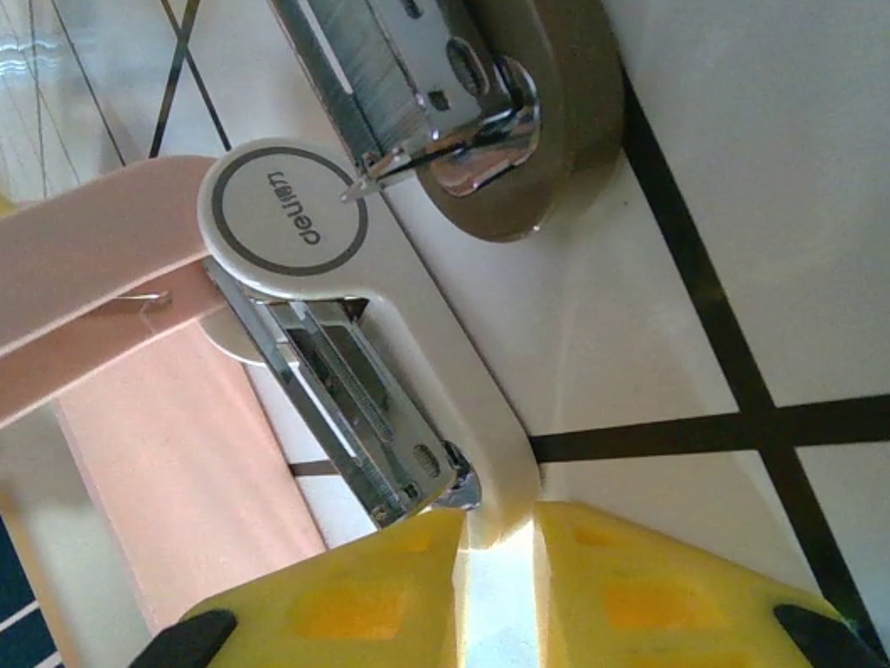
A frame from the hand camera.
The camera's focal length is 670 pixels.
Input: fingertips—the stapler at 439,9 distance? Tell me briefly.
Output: The distance separating the stapler at 439,9 from the fingertips is 6.9cm.
